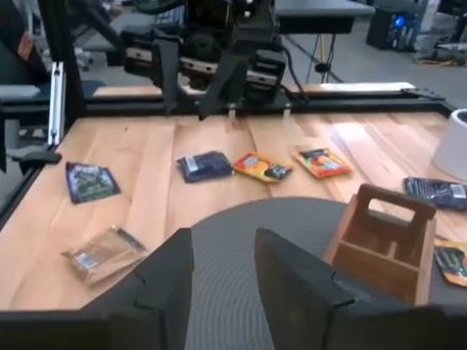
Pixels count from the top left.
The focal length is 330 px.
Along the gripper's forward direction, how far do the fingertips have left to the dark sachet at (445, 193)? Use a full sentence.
The axial distance from the jaws to the dark sachet at (445, 193) is 29.4cm.

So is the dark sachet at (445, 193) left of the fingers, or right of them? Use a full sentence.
Aligning the TCP with the dark sachet at (445, 193) requires a shift to the right.

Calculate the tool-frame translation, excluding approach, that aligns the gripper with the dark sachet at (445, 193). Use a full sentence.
To line the gripper up with the dark sachet at (445, 193) in its own frame, it should move 30.6cm right and 10.0cm down.

